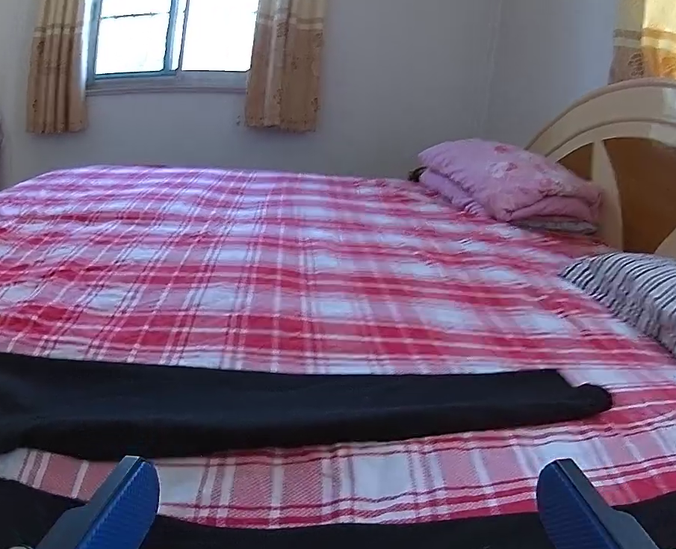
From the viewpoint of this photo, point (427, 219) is 117.4 cm away.
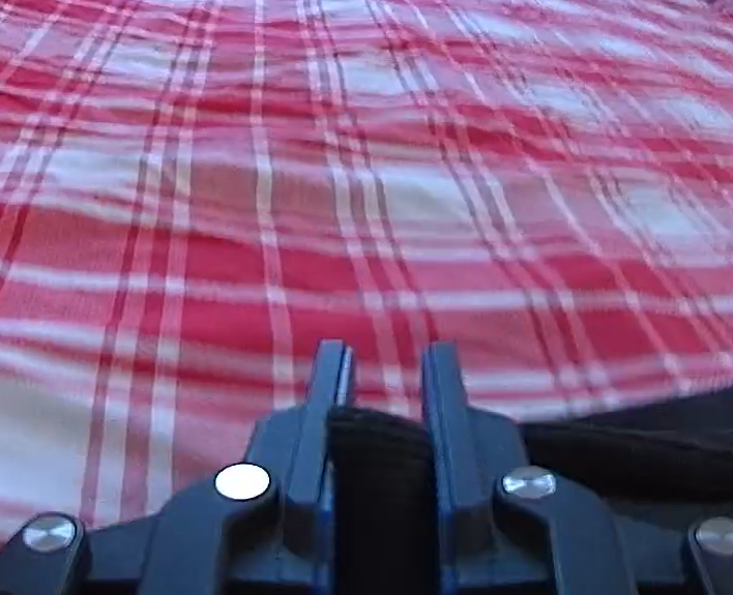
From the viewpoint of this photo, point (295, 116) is 36.5 cm away.
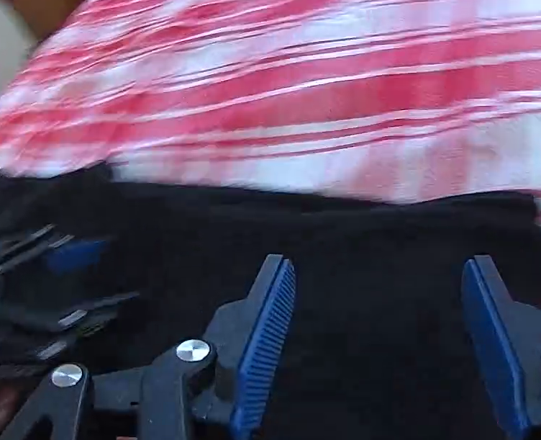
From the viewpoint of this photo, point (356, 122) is 26.2 cm away.
